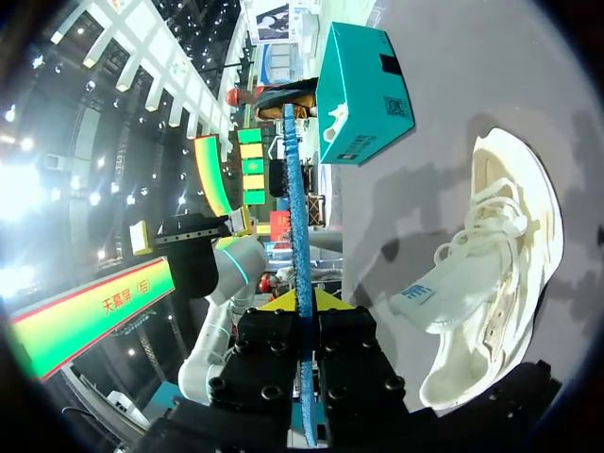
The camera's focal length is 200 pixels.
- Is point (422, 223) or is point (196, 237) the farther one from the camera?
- In terms of distance to the camera, between point (422, 223) and point (196, 237) the larger belongs to point (422, 223).
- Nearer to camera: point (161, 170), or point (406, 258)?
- Comparing how far point (161, 170) and point (406, 258) are from the camera, the nearer is point (406, 258).
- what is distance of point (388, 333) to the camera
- Point (388, 333) lies at roughly 433 millimeters from the camera.
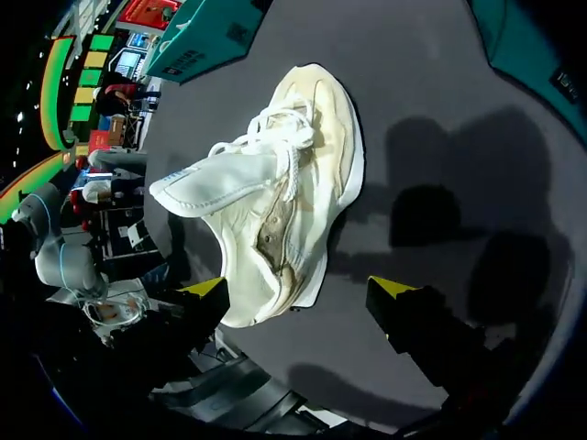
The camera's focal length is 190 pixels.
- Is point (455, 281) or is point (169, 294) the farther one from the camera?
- In terms of distance to the camera, between point (455, 281) and point (169, 294) the larger belongs to point (455, 281).
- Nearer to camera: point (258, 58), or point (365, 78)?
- Comparing how far point (258, 58) and point (365, 78) are from the camera, the nearer is point (365, 78).
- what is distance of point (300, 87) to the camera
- Point (300, 87) lies at roughly 157 millimeters from the camera.
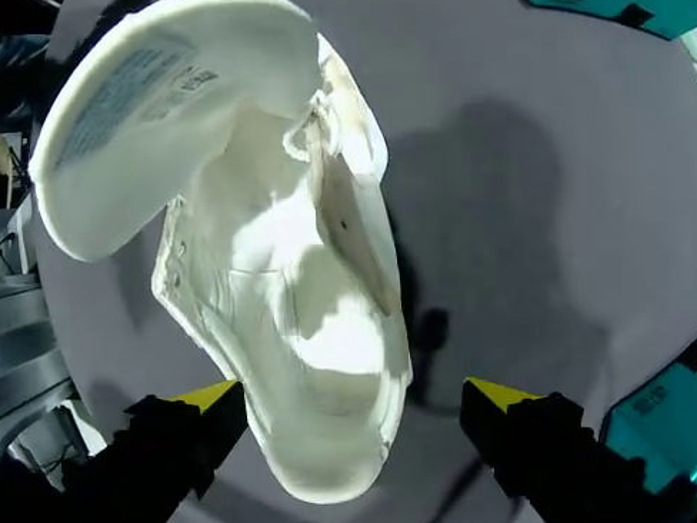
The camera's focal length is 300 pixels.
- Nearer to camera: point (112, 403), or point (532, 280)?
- Comparing how far point (112, 403) and point (532, 280) are from the camera, the nearer is point (532, 280).
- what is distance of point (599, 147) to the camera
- Point (599, 147) lies at roughly 174 millimeters from the camera.
